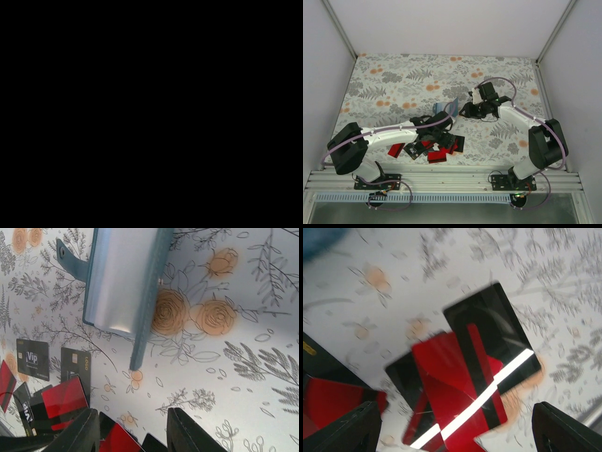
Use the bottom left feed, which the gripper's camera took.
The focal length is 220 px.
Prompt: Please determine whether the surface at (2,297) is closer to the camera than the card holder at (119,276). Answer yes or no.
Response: No

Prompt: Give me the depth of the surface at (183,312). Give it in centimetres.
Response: Roughly 17.7 centimetres

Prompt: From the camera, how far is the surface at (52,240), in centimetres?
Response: Roughly 25.6 centimetres

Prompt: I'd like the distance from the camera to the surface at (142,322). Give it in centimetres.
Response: Roughly 18.0 centimetres

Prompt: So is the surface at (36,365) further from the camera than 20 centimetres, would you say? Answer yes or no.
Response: Yes

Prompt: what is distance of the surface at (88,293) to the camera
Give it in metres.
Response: Roughly 0.214 metres

